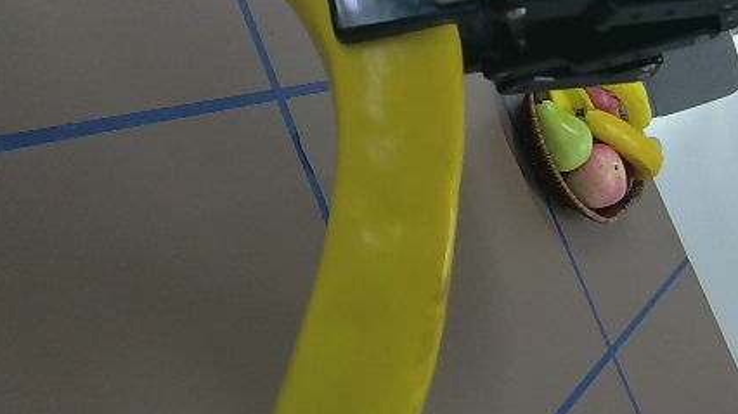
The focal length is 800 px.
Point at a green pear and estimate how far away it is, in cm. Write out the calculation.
Pixel: (567, 135)
Edge pixels: (549, 102), (581, 165)
Span in the image = √((581 - 549)² + (165 - 102)²) = 71 px
Real span ≈ 8.7 cm
Distance = focal length · real span / span in the image = 800 · 8.7 / 71 = 98.0 cm
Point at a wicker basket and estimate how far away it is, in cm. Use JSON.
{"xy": [529, 127], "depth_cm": 100.9}
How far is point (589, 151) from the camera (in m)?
1.010
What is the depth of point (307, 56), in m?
0.753
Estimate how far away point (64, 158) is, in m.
0.517
